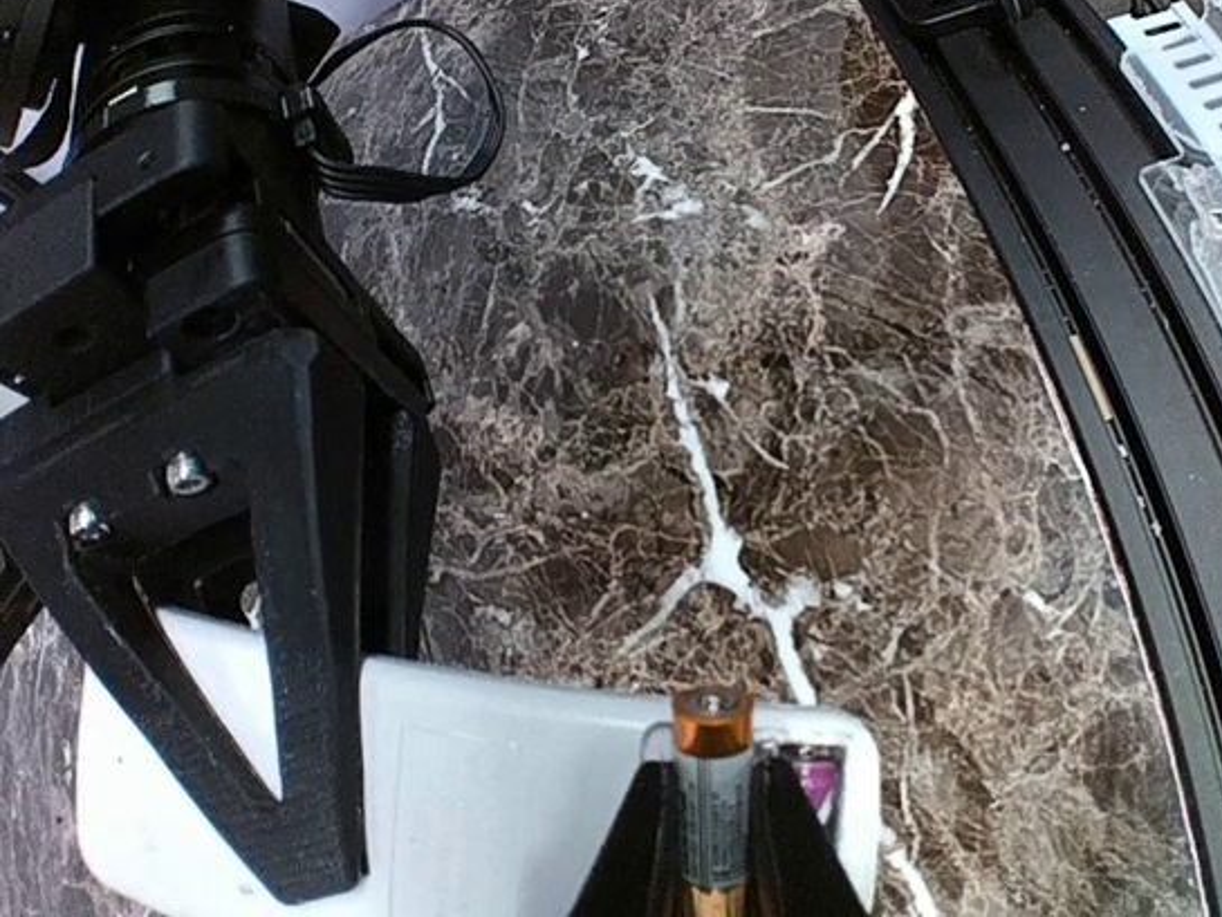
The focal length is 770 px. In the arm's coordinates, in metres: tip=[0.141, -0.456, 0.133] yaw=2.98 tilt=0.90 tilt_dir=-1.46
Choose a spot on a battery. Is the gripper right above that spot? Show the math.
Battery: pixel (714, 714)
Where the gripper would land: (717, 790)
Gap right in the picture ≈ 0.003 m
Gap up in the picture ≈ 0.011 m
Picture right, in the arm's axes = (cos(yaw), sin(yaw)) = (cos(2.98), sin(2.98)) = (-0.987, 0.161)
Picture up, in the arm's axes = (-sin(yaw), cos(yaw)) = (-0.161, -0.987)
Move = gap right × picture right + gap up × picture up = 0.003 × (-0.987, 0.161) + 0.011 × (-0.161, -0.987) = (-0.005, -0.010) m
New position = tip + move = (0.141, -0.456) + (-0.005, -0.010) = (0.136, -0.466) m
Distance to move = √((-0.005)² + (-0.010)²) = 0.011 m
Lined up (within 0.02 m)? 0.011 < 0.02, so yes
